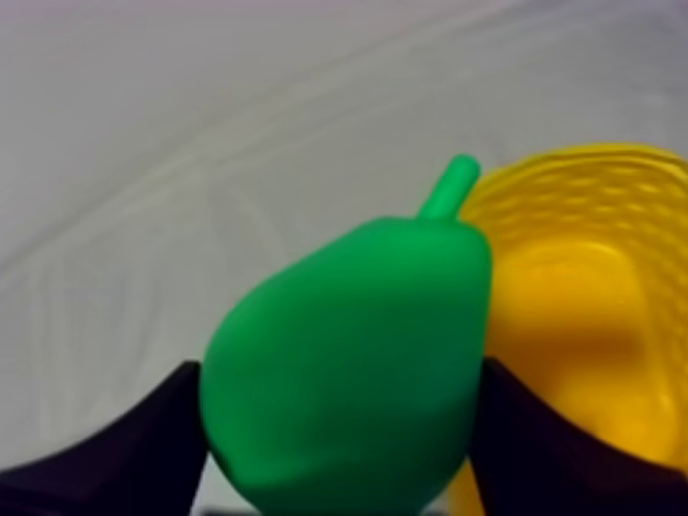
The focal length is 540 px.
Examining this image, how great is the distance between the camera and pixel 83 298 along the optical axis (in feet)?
1.565

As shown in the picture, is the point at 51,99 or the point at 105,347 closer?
the point at 51,99

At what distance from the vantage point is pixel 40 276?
50.6 centimetres

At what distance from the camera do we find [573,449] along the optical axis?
7.7cm

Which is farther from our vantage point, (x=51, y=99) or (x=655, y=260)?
(x=51, y=99)

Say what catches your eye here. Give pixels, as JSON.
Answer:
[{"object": "pear", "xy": [356, 336]}]

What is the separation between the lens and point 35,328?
485mm

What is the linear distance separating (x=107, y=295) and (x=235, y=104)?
21.8 centimetres

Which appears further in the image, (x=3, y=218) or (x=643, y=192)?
(x=3, y=218)

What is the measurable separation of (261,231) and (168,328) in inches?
4.57

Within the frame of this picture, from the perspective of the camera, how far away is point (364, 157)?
0.442 meters

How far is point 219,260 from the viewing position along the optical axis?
0.447 meters

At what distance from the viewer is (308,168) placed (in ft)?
1.490

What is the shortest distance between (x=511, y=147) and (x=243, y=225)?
23.2 centimetres

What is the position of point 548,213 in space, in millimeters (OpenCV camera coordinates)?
(139, -31, 344)

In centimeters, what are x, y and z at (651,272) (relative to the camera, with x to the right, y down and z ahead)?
(21.5, 1.0, 33.0)

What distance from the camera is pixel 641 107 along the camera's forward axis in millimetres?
390

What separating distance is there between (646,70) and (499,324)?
0.271 metres
